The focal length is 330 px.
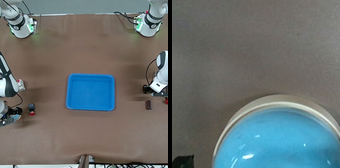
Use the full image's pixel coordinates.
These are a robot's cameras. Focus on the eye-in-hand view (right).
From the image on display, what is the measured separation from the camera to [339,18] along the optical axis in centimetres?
15.3

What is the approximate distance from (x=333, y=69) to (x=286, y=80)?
2.4 cm

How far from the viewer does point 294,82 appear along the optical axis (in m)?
0.162

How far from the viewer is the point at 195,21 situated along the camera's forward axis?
163 mm

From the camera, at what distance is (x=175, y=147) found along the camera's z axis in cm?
17.6

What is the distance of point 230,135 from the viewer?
0.481 ft

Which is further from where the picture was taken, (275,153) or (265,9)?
(265,9)

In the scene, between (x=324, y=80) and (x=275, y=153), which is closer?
(x=275, y=153)

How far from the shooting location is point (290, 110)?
0.147 m

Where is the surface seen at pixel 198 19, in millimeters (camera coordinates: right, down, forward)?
(-27, -31, 162)

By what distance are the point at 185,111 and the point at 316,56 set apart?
0.069 m

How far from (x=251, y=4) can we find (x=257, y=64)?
0.095ft

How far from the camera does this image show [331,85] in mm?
160

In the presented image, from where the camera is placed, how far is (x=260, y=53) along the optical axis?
0.161 m

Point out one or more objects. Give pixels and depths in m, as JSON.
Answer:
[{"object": "blue bell", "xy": [282, 167], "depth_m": 0.133}]

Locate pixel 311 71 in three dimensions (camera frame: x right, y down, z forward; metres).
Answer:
(0.027, -0.006, 0.160)
